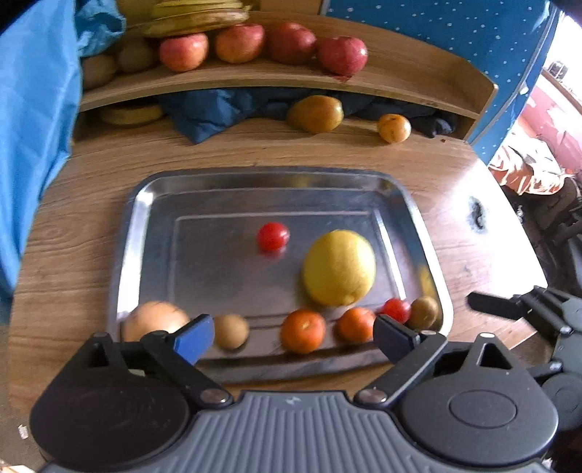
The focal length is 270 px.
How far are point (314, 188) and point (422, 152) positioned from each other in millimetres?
202

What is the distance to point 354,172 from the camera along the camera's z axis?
281mm

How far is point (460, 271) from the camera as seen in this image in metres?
0.257

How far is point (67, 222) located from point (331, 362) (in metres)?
0.300

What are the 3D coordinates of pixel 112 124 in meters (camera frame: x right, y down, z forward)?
(-0.256, -0.180, 0.287)

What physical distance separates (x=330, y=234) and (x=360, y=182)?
0.114 meters

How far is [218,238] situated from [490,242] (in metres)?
0.331

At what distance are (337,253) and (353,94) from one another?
25.8 centimetres

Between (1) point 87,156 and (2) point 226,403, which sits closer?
(2) point 226,403

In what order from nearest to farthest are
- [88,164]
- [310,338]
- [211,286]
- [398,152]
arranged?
[310,338]
[211,286]
[88,164]
[398,152]

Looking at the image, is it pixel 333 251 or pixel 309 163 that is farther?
pixel 309 163

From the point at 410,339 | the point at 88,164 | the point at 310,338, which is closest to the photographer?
the point at 410,339

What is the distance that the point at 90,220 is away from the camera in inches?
8.79

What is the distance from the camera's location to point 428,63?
0.350m

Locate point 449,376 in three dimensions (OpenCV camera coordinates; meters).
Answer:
(0.045, 0.036, 0.062)

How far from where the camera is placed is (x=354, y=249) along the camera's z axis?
191mm

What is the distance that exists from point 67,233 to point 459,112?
0.574 meters

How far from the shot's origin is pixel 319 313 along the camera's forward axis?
0.217 m

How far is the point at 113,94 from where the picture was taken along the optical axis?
0.774 feet

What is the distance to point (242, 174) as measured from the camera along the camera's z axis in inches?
10.12

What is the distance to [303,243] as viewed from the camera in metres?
0.247

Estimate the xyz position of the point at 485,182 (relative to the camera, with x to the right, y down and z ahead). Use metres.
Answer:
(0.312, -0.111, 0.346)

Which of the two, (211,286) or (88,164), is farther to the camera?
(88,164)
